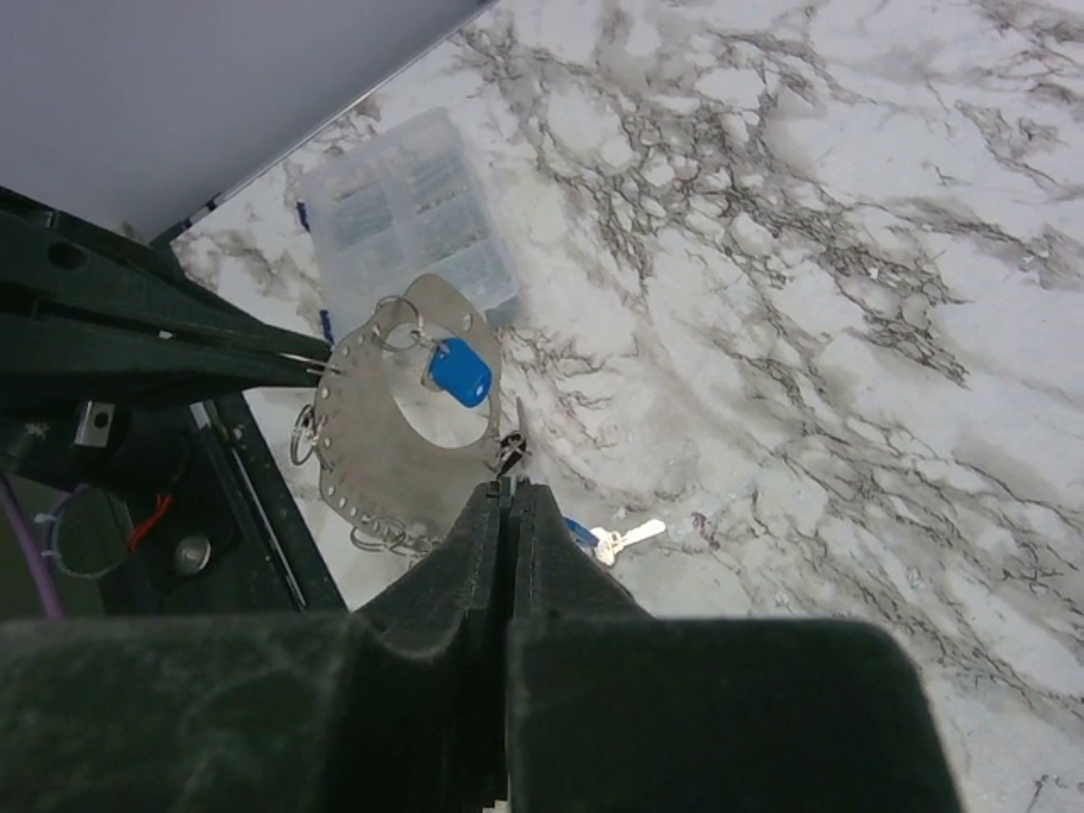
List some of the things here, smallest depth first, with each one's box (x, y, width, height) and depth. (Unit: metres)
1. blue key: [429, 337, 64, 71], 0.273 m
2. clear plastic organizer box: [301, 108, 217, 231], 0.520 m

